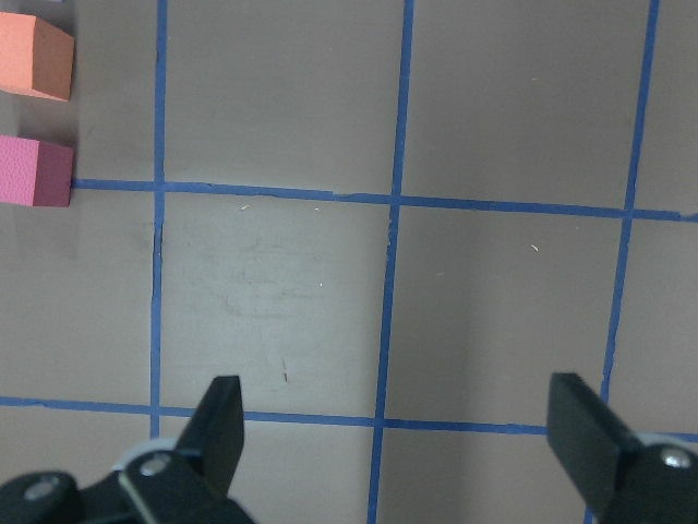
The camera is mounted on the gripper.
**How far apart, point to point, are the surface at (x=46, y=402) and the surface at (x=147, y=360)?
(a) 11.9 centimeters
(b) 5.9 centimeters**
a

**What distance separates the surface at (x=88, y=56) from the camera?
(a) 103.8 centimeters
(b) 24.2 centimeters
(c) 50.2 centimeters
(d) 11.7 centimeters**
c

**What distance separates the surface at (x=302, y=100) from the camera?
(a) 29.6 centimeters
(b) 50.7 centimeters
(c) 17.3 centimeters
(d) 10.1 centimeters**
b

**The surface at (x=548, y=419) vs the surface at (x=46, y=402), which is nearer the lens?
(a) the surface at (x=548, y=419)
(b) the surface at (x=46, y=402)**
a

**How far do you reckon the surface at (x=88, y=56) is from the surface at (x=302, y=100)?
(a) 46.8 centimeters
(b) 9.9 centimeters
(c) 21.5 centimeters**
c

**Distance of the surface at (x=200, y=129) from the lens?
(a) 8.5 centimeters
(b) 50.9 centimeters
(c) 15.5 centimeters
(d) 28.1 centimeters**
b

